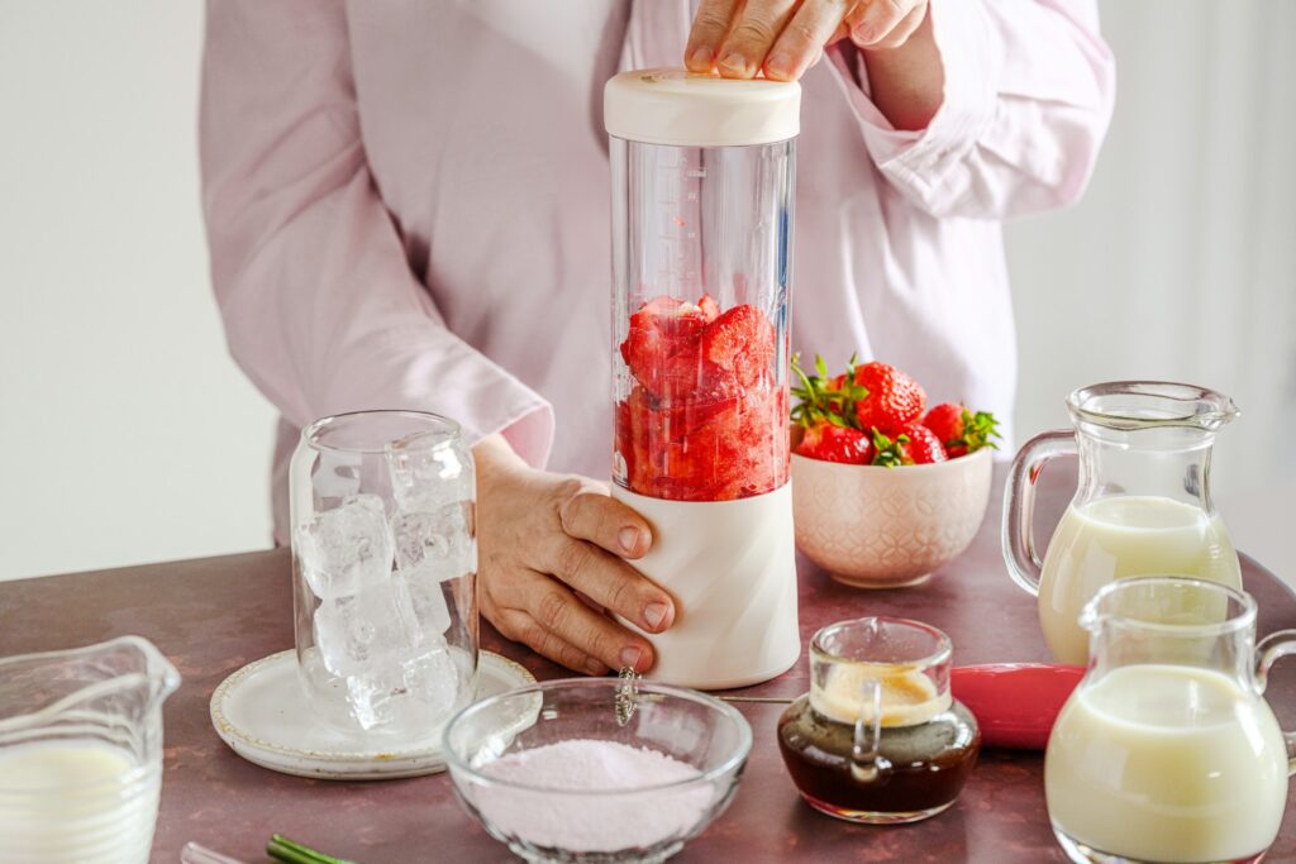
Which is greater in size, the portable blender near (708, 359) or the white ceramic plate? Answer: The portable blender.
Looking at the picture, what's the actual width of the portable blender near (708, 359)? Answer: 2.9 inches.
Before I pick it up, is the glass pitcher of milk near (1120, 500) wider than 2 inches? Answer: Yes.
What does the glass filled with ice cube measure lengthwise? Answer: 5.3 inches.
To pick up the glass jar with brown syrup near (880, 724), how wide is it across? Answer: 3.1 inches.
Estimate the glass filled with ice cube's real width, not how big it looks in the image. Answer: 2.9 inches.
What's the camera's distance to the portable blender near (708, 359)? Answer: 41.9 inches.
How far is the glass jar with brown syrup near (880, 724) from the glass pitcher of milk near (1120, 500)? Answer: 7.1 inches.
